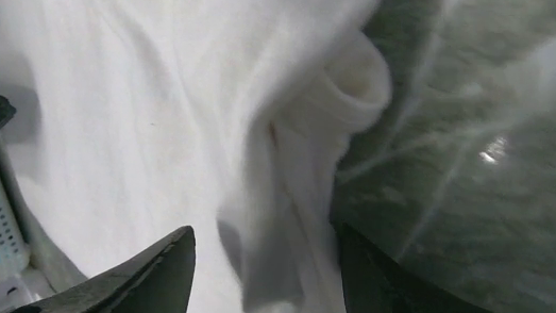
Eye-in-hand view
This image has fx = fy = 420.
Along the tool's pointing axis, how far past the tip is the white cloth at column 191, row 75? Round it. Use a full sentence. The axial distance from the jaws to the white cloth at column 191, row 75 is 3 cm.
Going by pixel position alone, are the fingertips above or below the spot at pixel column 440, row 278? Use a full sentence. In the picture, the fingertips are above the spot at pixel column 440, row 278.
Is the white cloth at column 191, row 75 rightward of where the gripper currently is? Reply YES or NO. NO.
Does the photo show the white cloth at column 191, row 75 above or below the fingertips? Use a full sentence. The white cloth at column 191, row 75 appears above the fingertips in the photo.
